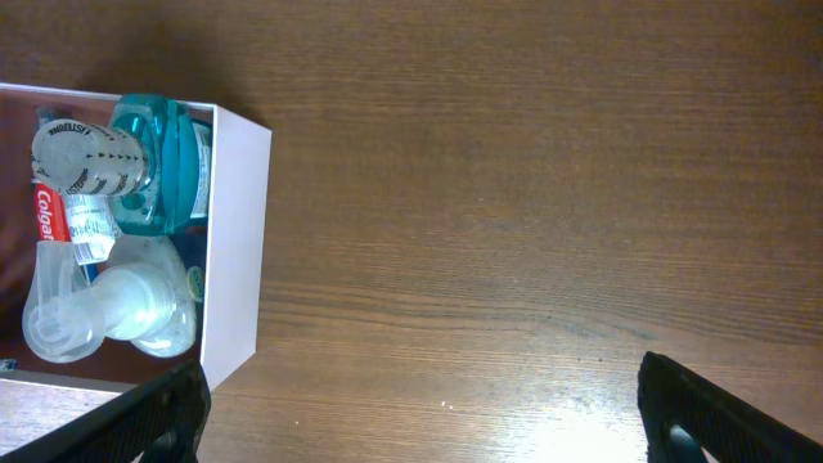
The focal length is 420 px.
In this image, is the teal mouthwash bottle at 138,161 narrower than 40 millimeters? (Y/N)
N
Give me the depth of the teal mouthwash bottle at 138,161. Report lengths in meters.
approximately 0.21 meters
